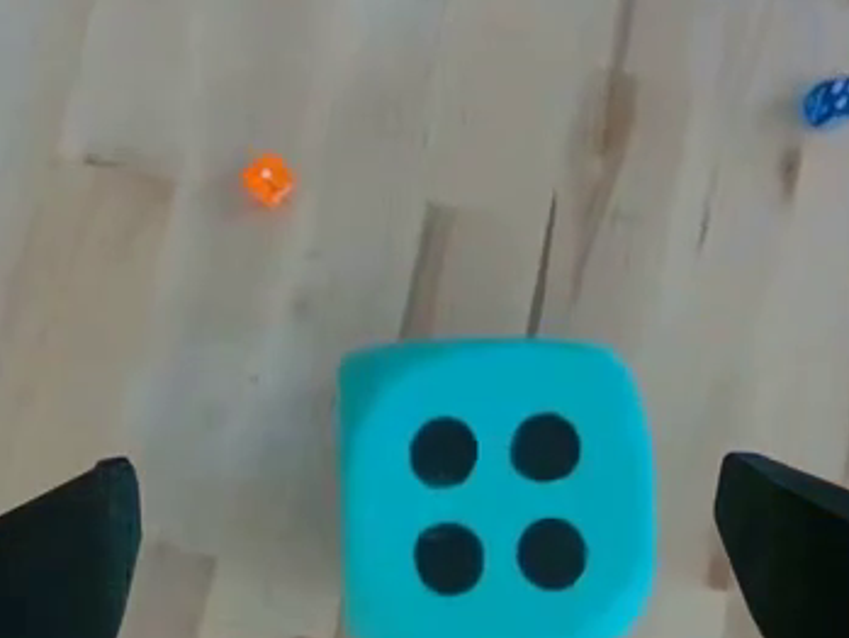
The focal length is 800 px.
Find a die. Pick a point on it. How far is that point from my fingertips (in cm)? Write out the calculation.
Where the fingertips would meet: at (453, 506), depth ≈ 10.9 cm
Die: at (495, 434), depth ≈ 19.5 cm
Ahead = object depth - fingertip depth = 19.5 - 10.9 = 8.6 cm
Right of the fingertips ≈ 1.8 cm
Down from the fingertips ≈ -0.3 cm
Distance = √(ahead² + right² + down²) = √(8.6² + 1.8² + (-0.3)²) = 8.8 cm
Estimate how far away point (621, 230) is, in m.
0.28
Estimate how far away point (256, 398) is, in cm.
27.1
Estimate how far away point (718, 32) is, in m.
0.29
